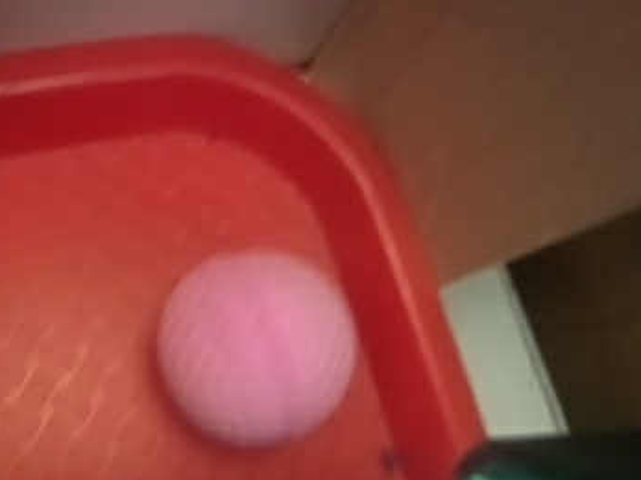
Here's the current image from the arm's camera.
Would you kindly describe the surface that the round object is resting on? It is resting on a red, textured surface with a raised rim.
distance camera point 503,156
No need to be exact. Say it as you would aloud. One hundred thirty-six millimetres.
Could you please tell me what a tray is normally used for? Holding or carrying things
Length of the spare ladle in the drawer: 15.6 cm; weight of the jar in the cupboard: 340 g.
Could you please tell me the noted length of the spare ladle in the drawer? 15.6 cm
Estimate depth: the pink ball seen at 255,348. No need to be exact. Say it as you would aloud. One hundred fifteen millimetres.
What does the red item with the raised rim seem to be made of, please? It seems to be plastic
